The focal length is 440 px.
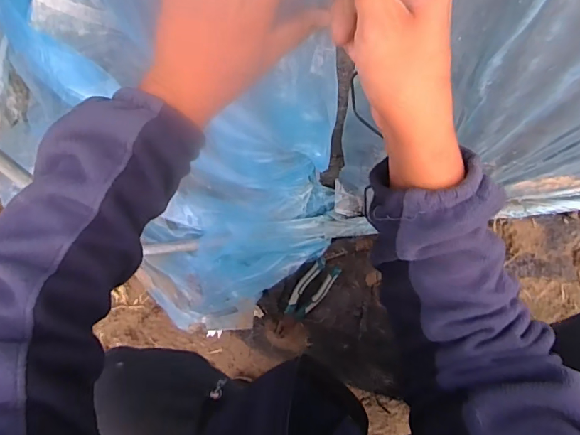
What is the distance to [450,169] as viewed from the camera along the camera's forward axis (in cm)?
30.0

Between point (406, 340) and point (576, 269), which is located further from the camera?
point (576, 269)

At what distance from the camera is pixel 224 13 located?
323mm

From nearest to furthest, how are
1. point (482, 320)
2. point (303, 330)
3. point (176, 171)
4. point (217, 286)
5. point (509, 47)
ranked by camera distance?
point (482, 320) < point (176, 171) < point (509, 47) < point (217, 286) < point (303, 330)

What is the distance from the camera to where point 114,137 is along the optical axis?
34.3cm

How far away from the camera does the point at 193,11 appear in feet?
1.07

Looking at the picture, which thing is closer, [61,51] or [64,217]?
[64,217]

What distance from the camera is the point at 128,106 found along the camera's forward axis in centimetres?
34.7

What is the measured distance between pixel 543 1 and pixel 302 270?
0.60 m

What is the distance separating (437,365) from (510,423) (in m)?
0.07

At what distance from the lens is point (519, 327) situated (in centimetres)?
35.9

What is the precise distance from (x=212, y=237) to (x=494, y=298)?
22.14 inches

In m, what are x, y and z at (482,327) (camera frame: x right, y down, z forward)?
(0.151, 0.086, 0.345)

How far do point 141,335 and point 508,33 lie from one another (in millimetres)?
1036

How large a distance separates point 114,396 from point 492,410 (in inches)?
16.54

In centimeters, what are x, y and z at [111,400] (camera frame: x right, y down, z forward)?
(-21.1, 21.7, 52.0)

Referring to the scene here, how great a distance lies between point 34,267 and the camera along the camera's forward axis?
0.32 meters

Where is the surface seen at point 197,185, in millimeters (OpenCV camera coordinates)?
(-181, -62, 861)

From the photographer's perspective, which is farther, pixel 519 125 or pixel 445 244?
pixel 519 125

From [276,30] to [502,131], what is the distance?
37.1 centimetres

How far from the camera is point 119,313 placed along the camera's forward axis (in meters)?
1.16

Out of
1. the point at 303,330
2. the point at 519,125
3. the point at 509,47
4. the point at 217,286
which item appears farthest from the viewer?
the point at 303,330

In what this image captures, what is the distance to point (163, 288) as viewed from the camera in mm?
852
